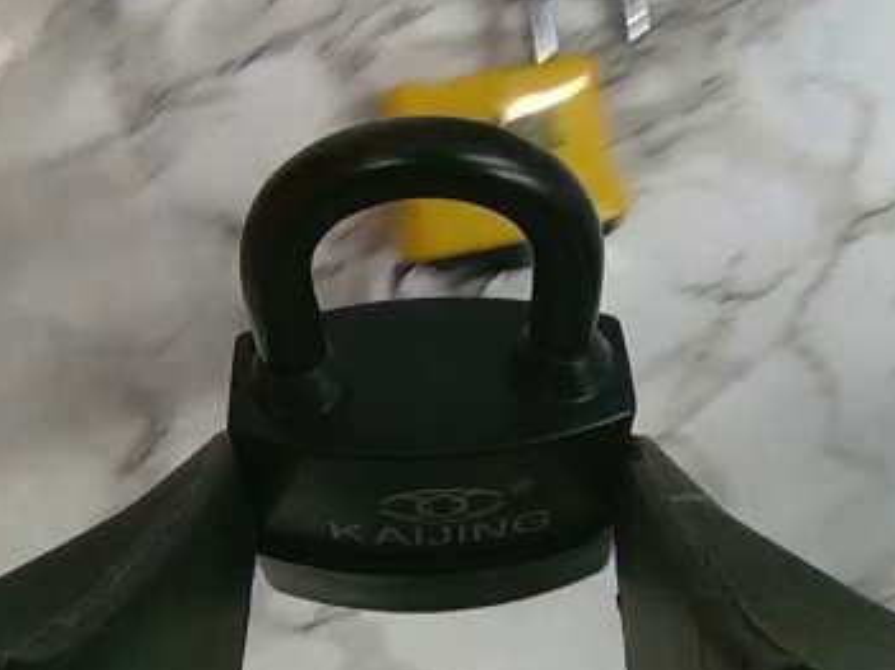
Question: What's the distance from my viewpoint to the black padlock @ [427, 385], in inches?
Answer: 5.2 inches or so.

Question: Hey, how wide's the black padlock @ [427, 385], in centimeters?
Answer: About 5.4 centimeters across.

